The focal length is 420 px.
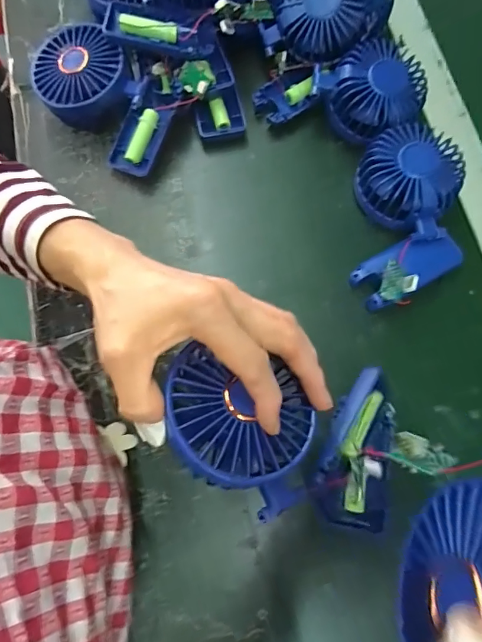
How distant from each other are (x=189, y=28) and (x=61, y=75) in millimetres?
124

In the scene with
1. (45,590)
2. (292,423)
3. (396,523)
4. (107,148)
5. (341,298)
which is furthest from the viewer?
(107,148)

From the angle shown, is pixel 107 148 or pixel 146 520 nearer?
pixel 146 520

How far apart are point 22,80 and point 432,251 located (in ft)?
1.416

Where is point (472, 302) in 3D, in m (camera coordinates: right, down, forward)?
(0.200, -0.016, 0.363)

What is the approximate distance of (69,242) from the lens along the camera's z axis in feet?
0.788

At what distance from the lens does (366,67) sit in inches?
14.30

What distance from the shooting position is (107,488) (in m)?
0.239

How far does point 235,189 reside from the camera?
0.395 m

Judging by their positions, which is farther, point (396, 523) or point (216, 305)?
point (396, 523)

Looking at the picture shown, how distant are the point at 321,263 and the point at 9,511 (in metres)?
0.292

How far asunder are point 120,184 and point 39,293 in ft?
0.414

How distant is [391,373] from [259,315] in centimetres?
16.9

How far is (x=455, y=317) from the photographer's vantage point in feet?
1.182

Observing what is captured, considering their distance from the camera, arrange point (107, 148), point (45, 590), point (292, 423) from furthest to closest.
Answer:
1. point (107, 148)
2. point (292, 423)
3. point (45, 590)

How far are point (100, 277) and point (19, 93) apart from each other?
0.315 meters

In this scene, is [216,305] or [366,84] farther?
[366,84]

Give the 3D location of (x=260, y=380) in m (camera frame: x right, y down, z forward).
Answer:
(0.010, 0.030, 0.213)

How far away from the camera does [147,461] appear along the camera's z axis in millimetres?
325

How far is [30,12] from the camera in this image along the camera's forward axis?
1.472 feet

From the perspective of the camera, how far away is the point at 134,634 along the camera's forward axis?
0.294 metres

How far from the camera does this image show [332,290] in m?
0.364

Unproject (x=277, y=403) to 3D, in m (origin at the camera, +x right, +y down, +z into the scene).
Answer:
(0.019, 0.042, 0.216)
